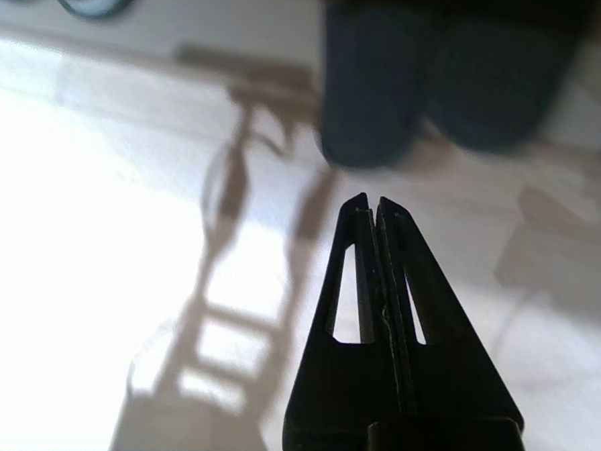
Guess how far the spot at pixel (81,424) is from the lens. Report lengths in meters. Format: JSON
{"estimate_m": 0.495}
For this image, determine the depth of the slippers at (439,84). Report lengths in meters. Format: JSON
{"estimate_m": 0.306}
What distance separates the pale plank floor at (76,184) from the camera? Report lengths in meters. Format: JSON
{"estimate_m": 0.490}
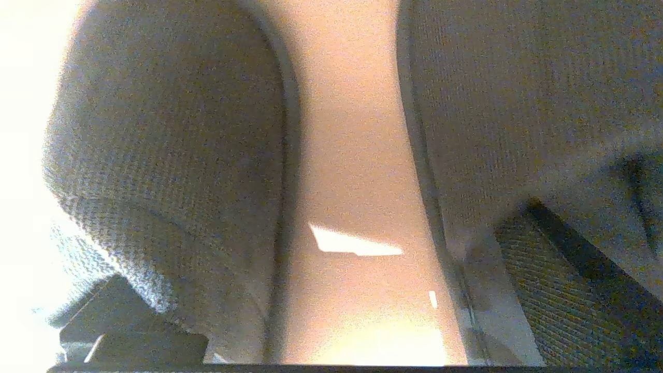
Guess how far the shoe shelf board at (352,156) is from the lens. Report lengths in meters. Format: JSON
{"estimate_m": 0.139}
For this image, determine the depth of the spot at pixel (423,340). Report lengths in meters. Format: JSON
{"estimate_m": 0.134}
What distance separates the spot at pixel (411,229) from the camera? Report lengths in meters. Format: JSON
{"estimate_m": 0.136}
